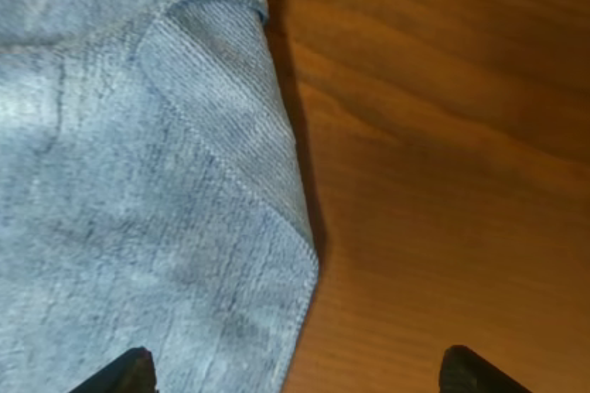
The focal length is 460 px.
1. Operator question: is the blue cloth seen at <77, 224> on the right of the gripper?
nope
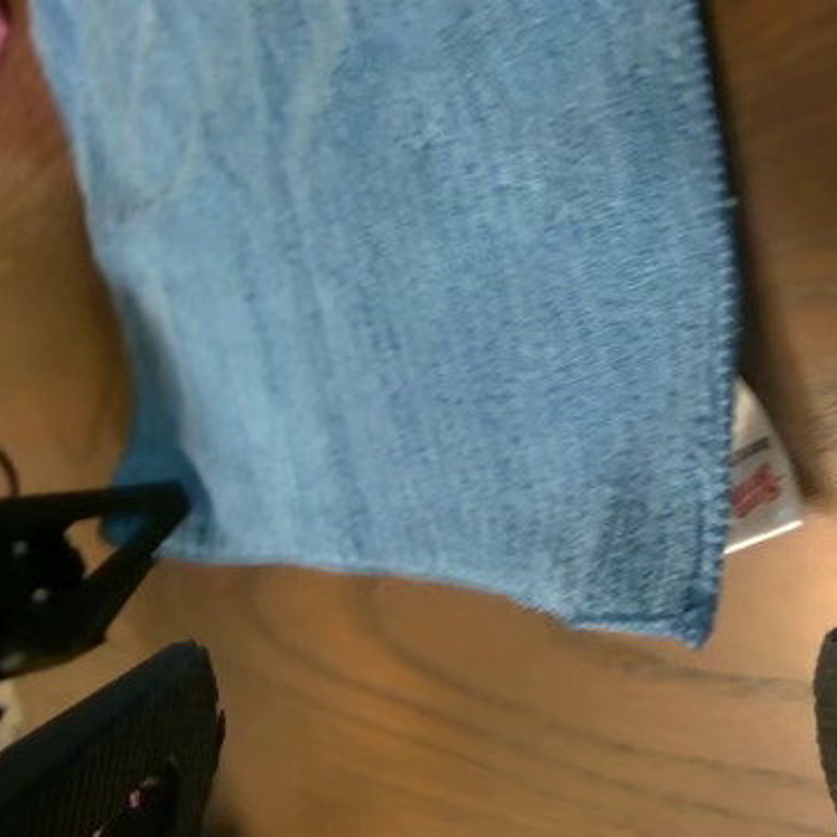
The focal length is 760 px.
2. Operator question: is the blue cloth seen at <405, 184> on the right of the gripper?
nope
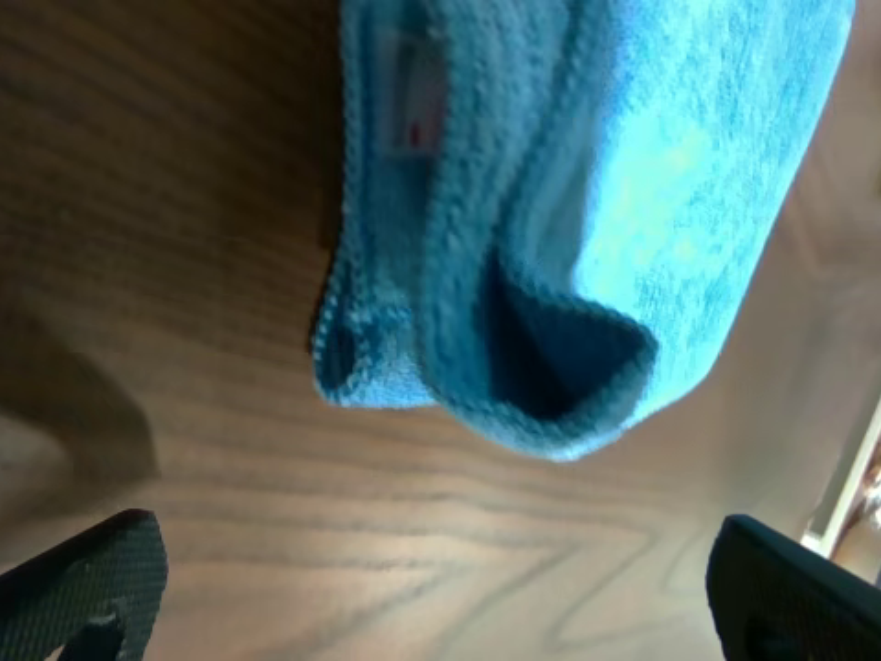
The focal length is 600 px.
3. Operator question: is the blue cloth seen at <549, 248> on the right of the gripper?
yep
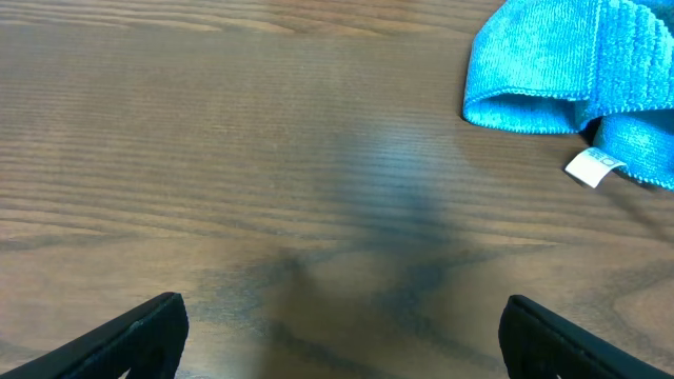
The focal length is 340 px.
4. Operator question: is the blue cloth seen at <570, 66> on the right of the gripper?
yep
